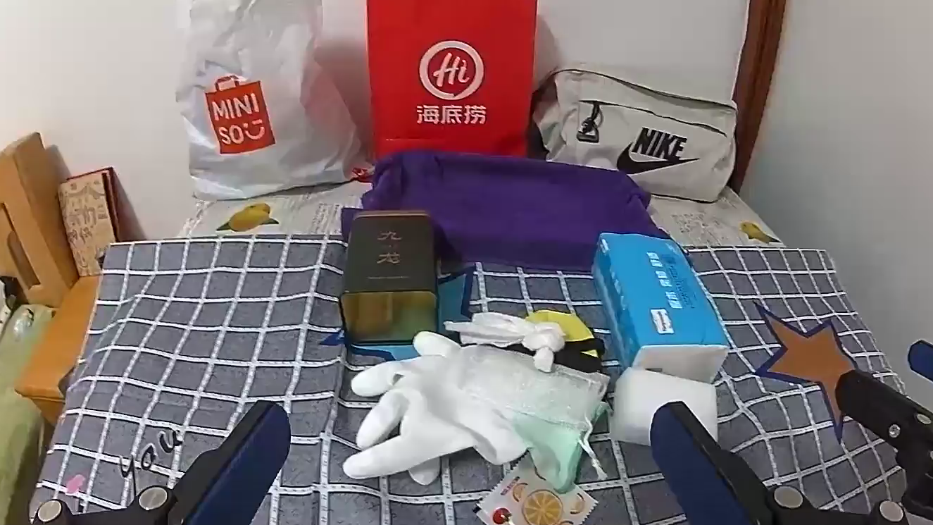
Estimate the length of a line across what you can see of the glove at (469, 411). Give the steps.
Actual size ≈ 14.3 cm
Endpoints: (376, 403), (592, 422)
Size in pixels = √((592 - 376)² + (422 - 403)²) = 217 px
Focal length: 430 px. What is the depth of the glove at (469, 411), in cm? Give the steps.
Distance from the camera = focal length · actual size / size in pixels = 430 · 14.3 / 217 = 28.3 cm
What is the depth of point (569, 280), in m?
0.45
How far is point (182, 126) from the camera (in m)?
0.61
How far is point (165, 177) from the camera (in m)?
0.66
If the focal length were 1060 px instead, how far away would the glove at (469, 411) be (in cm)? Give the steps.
Distance from the camera = focal length · actual size / size in pixels = 1060 · 14.3 / 217 = 69.9 cm
